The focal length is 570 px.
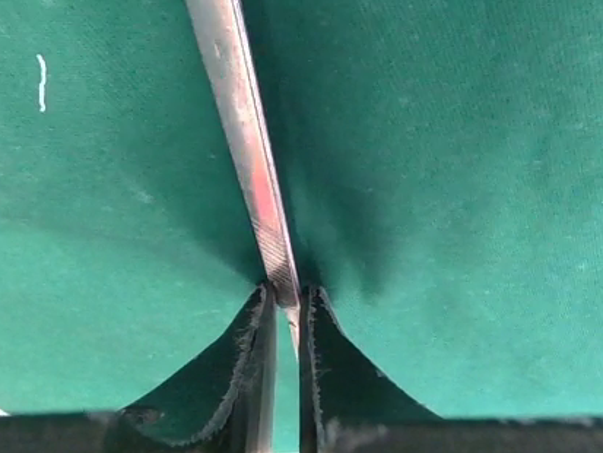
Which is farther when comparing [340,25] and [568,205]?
[568,205]

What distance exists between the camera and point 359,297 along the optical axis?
0.15 meters

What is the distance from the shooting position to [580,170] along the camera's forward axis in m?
0.11

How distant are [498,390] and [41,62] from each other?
17.3cm

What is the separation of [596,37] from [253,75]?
5.4 centimetres

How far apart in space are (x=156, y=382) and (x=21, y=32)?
14.3cm

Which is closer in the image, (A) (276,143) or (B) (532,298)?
(A) (276,143)

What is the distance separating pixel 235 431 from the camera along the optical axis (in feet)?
0.21

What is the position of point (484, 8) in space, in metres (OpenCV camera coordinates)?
(0.027, -0.033, 0.082)

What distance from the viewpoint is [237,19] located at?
0.275 feet

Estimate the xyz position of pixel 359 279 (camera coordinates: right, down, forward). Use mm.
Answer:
(15, 13, 144)

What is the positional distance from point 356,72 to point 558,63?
0.107 feet

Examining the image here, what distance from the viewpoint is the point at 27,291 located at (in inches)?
6.26

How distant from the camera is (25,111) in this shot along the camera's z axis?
4.12 inches

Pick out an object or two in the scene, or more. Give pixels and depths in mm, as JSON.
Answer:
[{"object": "slim steel instrument", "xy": [234, 94], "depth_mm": 96}, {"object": "cloth", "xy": [504, 65], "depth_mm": 90}]

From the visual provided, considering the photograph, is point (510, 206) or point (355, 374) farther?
point (510, 206)

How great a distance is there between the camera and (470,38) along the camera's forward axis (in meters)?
0.09

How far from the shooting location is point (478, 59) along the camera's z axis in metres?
0.09
